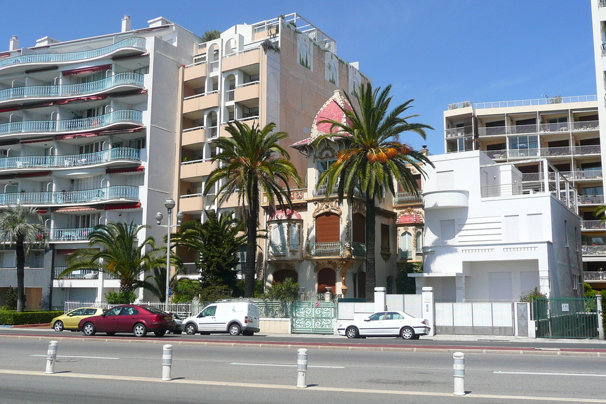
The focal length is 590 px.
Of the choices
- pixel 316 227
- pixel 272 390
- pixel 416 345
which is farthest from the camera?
pixel 316 227

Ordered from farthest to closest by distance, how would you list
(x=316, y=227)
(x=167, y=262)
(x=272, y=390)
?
1. (x=316, y=227)
2. (x=167, y=262)
3. (x=272, y=390)

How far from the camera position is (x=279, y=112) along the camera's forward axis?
152 ft

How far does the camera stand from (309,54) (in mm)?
51300

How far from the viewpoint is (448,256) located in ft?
117

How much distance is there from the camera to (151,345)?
2186 centimetres

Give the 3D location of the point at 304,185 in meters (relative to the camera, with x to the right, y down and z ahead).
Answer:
(0.10, -1.29, 45.11)

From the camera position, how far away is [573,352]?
61.6 ft

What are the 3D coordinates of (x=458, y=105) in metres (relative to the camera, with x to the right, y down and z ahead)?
(17.31, -10.77, 65.35)

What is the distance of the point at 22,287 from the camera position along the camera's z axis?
4325 cm

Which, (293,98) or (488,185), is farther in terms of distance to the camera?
(293,98)

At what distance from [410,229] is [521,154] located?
24597mm

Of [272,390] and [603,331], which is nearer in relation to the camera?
[272,390]

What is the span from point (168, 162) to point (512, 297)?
2929cm

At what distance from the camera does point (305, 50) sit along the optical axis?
50.7 m

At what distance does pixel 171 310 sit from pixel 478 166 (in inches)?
798

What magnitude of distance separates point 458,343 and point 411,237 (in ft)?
67.7

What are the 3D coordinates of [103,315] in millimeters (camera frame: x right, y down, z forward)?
(-9148, 5206, 26996)

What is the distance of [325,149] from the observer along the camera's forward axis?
40.6 m

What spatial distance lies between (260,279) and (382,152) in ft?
49.6

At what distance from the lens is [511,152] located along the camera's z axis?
61764 millimetres

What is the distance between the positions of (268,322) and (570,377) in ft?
68.0
